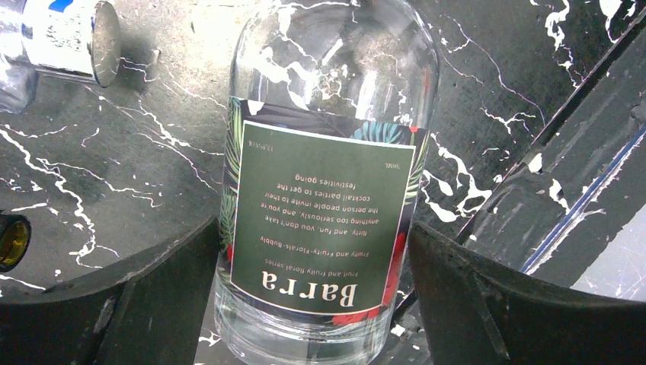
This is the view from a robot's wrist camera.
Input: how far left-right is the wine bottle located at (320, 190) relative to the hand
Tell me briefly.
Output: 0.4 cm to the right or so.
